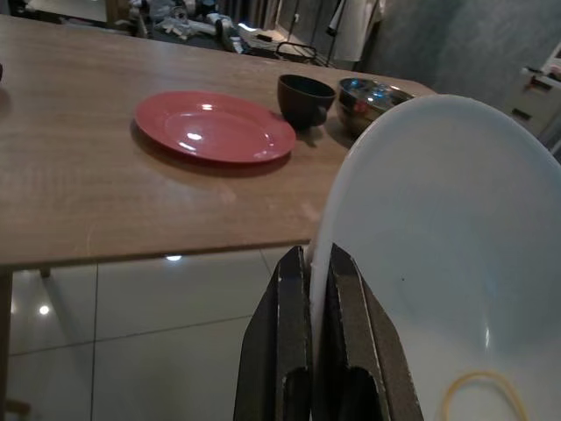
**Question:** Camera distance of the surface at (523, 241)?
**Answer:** About 15.0 centimeters.

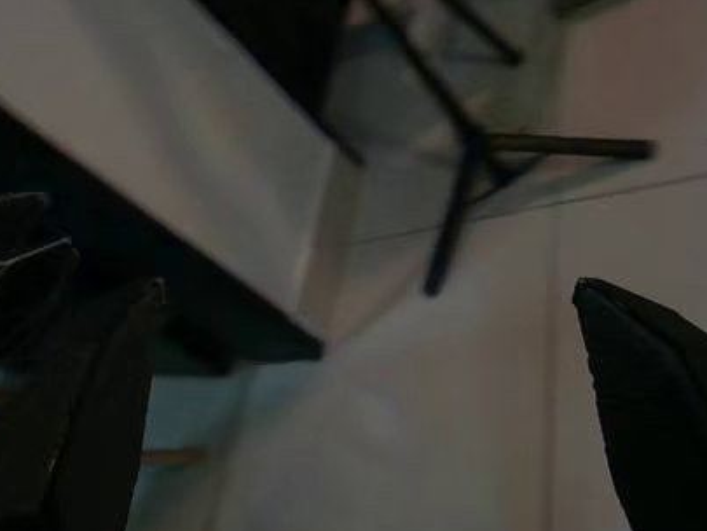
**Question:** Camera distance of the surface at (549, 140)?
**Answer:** About 95.9 centimeters.

